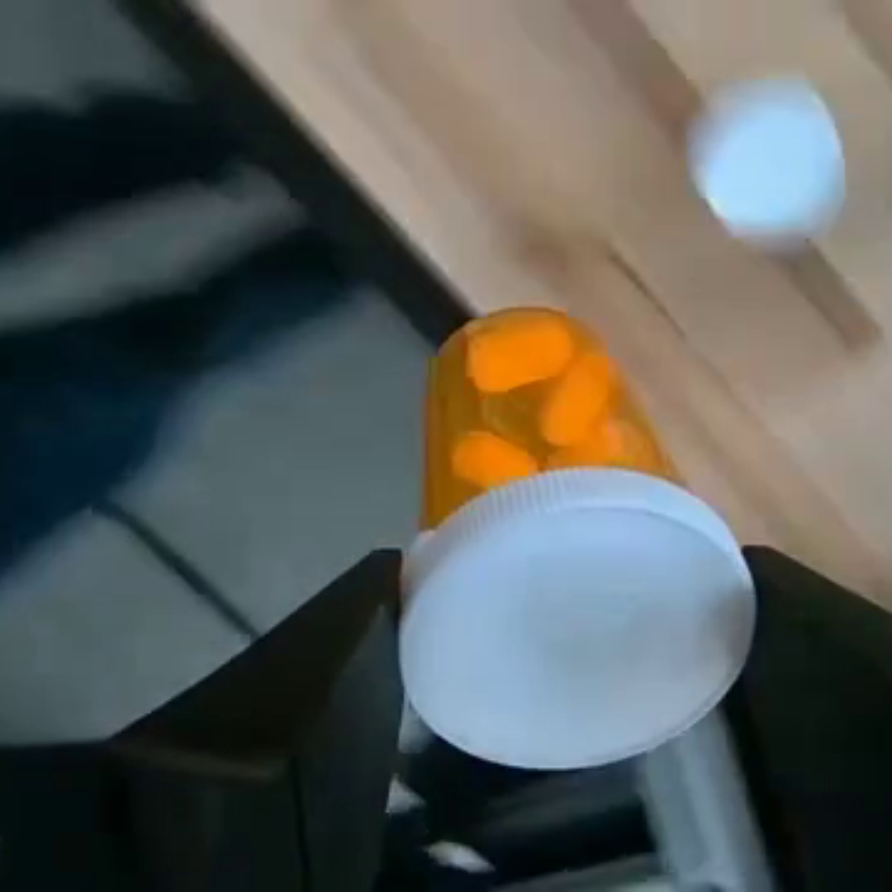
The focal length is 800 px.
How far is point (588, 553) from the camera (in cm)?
9.2
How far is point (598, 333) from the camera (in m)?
0.250
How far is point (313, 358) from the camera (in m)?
0.296
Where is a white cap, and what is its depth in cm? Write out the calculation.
Pixel: (578, 610)
Edges: (402, 619), (754, 619)
Apparent size = 754 - 402 = 352 px
Real size ≈ 4.2 cm
Depth = focal length · real size / apparent size = 800 · 4.2 / 352 = 9.5 cm
